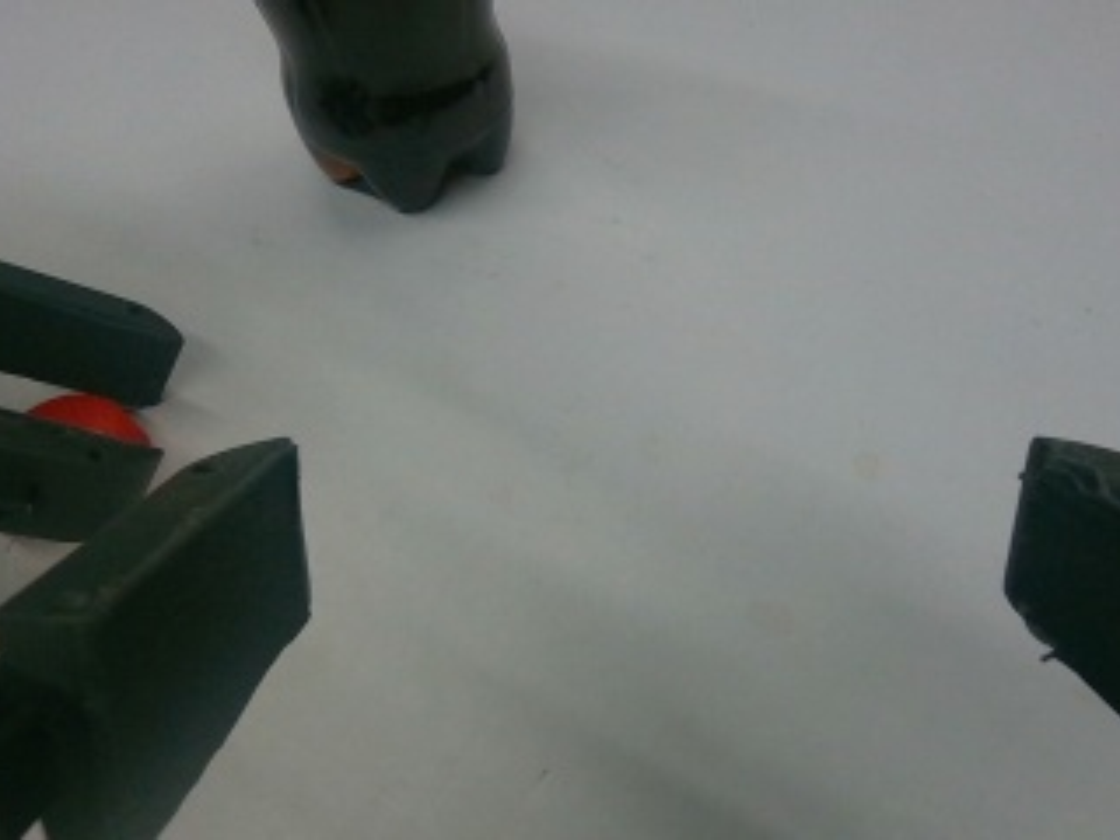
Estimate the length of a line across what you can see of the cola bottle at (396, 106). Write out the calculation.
Actual span ≈ 5.6 cm
Edge pixels: (292, 106), (509, 106)
Span in pixels = 509 - 292 = 217 px
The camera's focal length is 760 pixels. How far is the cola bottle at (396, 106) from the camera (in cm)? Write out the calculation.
Depth = focal length · actual span / span in pixels = 760 · 5.6 / 217 = 19.6 cm
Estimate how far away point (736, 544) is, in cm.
15.6
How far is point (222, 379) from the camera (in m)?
0.186
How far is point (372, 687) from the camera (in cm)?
14.2
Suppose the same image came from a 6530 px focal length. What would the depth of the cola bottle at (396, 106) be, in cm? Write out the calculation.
Depth = focal length · actual span / span in pixels = 6530 · 5.6 / 217 = 168.5 cm
